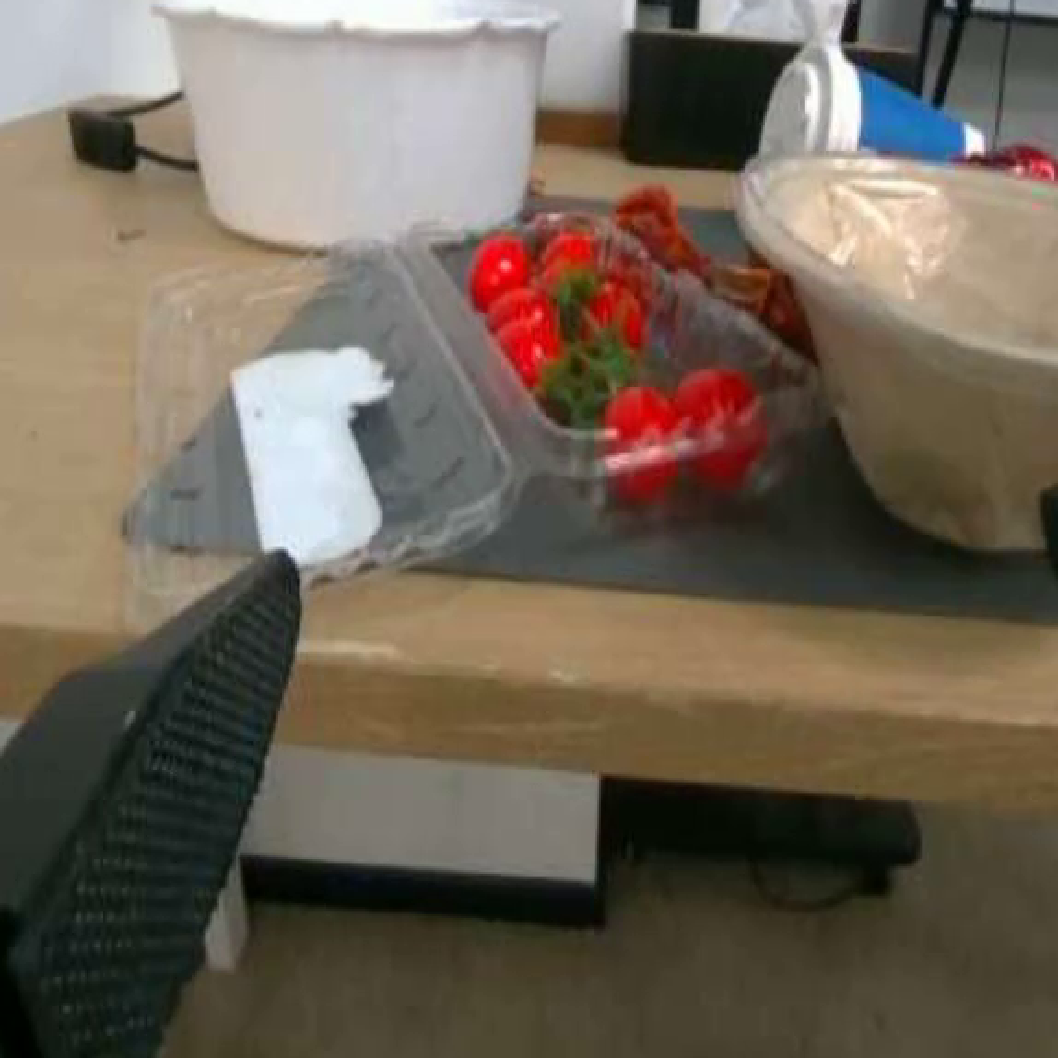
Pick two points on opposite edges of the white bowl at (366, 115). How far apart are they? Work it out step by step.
True size ≈ 18.5 cm
Edge pixels: (193, 120), (536, 112)
Size in pixels = sqrt((536 - 193)^2 + (120 - 112)^2) = 343 px
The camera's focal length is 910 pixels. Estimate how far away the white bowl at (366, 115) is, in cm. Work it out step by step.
Distance from the camera = focal length * true size / size in pixels = 910 * 18.5 / 343 = 49.1 cm
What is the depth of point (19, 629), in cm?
22.4
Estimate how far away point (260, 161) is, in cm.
46.3
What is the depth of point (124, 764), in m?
0.080
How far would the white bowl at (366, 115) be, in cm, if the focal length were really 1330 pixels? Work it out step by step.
Distance from the camera = focal length * true size / size in pixels = 1330 * 18.5 / 343 = 71.7 cm
